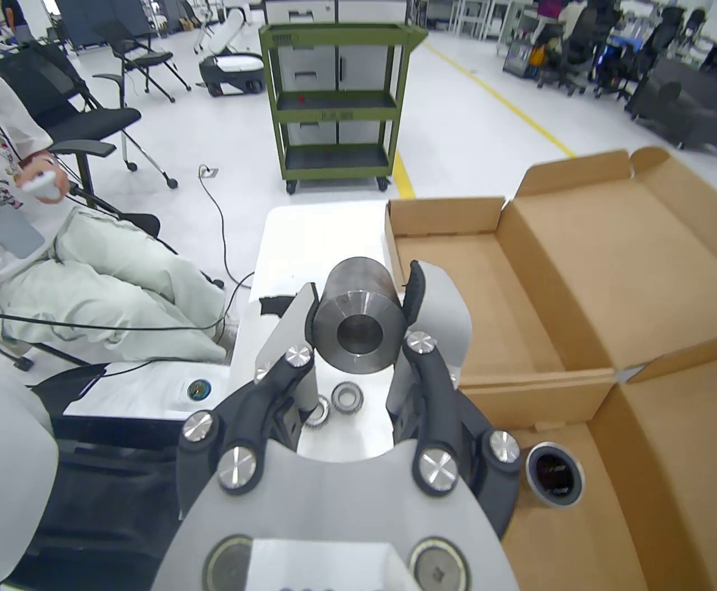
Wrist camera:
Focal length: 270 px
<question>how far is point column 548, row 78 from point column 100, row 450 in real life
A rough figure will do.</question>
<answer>4.7 m</answer>
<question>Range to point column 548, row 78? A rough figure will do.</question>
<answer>2.9 m</answer>
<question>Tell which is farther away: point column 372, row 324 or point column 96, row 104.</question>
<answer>Point column 96, row 104</answer>
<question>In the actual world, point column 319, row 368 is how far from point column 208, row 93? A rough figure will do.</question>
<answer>3.6 m</answer>
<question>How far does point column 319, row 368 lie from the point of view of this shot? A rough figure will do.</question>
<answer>0.4 m</answer>
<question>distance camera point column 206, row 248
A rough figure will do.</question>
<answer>1.3 m</answer>
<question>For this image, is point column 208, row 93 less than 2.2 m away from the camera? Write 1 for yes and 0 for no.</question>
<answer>0</answer>
